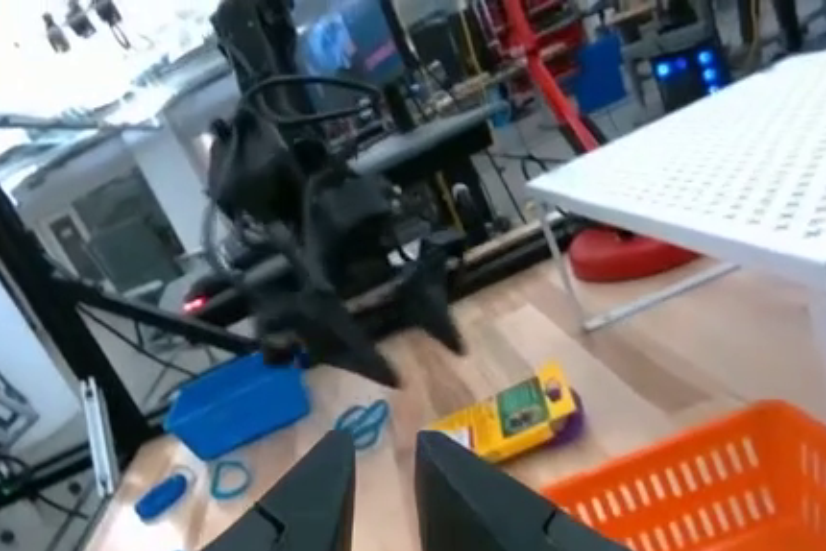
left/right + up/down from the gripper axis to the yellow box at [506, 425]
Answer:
right by 0.111 m / down by 0.141 m
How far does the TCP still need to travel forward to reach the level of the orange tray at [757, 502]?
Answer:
approximately 0.144 m
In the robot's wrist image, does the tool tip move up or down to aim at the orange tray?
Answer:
down
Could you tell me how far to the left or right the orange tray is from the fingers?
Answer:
right by 0.185 m
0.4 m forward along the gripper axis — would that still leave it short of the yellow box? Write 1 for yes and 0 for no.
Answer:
0
